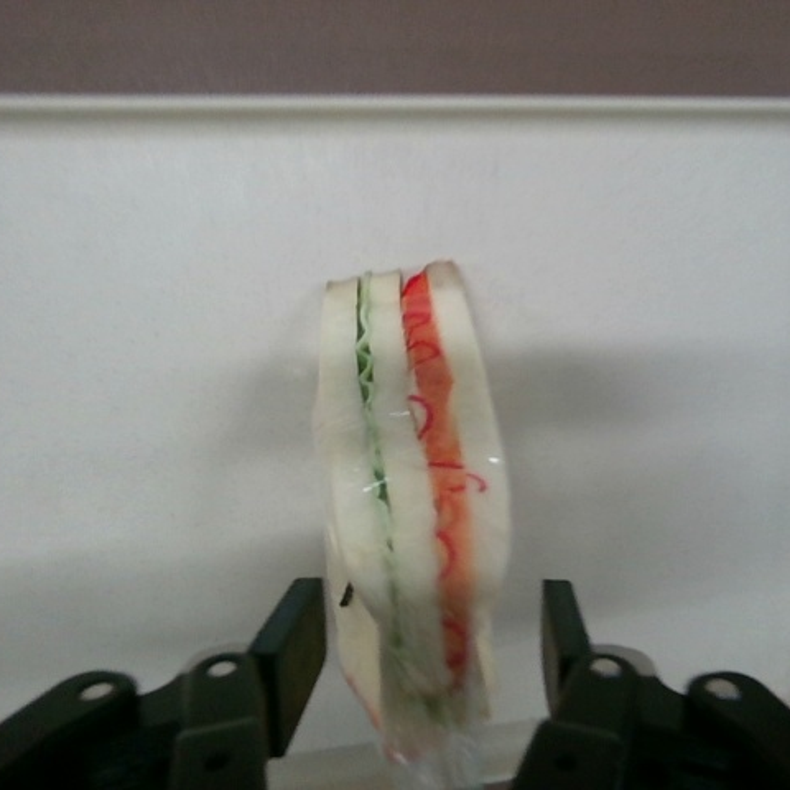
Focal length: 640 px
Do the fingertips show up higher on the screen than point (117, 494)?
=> no
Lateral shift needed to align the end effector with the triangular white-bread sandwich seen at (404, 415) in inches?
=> left by 0.3
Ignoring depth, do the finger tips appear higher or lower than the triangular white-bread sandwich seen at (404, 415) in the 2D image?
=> lower
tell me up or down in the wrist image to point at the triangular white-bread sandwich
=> up
